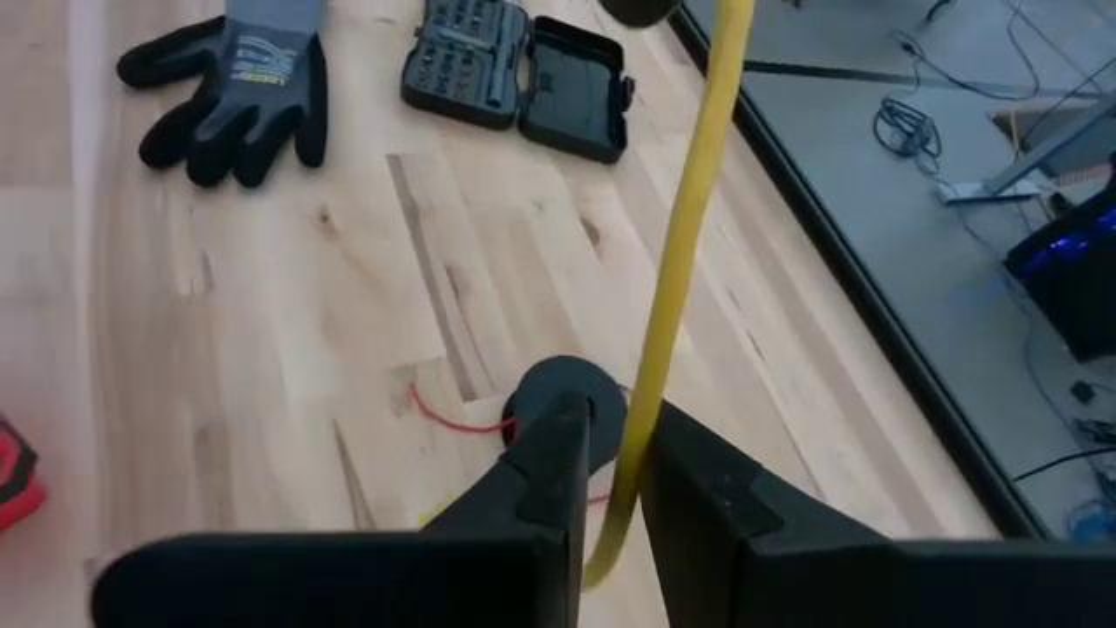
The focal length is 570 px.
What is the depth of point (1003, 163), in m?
2.64
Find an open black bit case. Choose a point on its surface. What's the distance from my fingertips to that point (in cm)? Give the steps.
Where the fingertips would meet: at (615, 414), depth ≈ 10.9 cm
Open black bit case: at (515, 70), depth ≈ 47.3 cm
Ahead = object depth - fingertip depth = 47.3 - 10.9 = 36.4 cm
Right of the fingertips ≈ -4.8 cm
Down from the fingertips ≈ -22.6 cm
Straight-line distance = √(ahead² + right² + down²) = √(36.4² + (-4.8)² + (-22.6)²) = 43.1 cm
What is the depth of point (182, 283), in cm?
31.0
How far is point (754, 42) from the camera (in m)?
2.40
